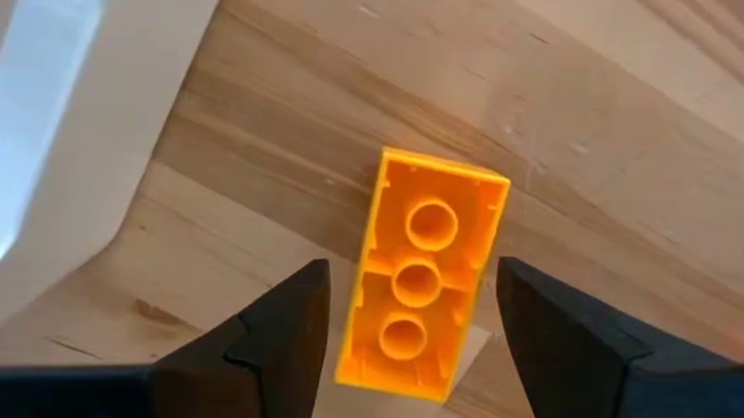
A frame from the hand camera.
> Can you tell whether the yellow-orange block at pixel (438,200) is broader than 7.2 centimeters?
No
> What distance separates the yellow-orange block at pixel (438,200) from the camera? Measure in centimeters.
The yellow-orange block at pixel (438,200) sits about 10.7 centimeters away.
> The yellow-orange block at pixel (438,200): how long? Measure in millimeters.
That's around 64 millimeters.
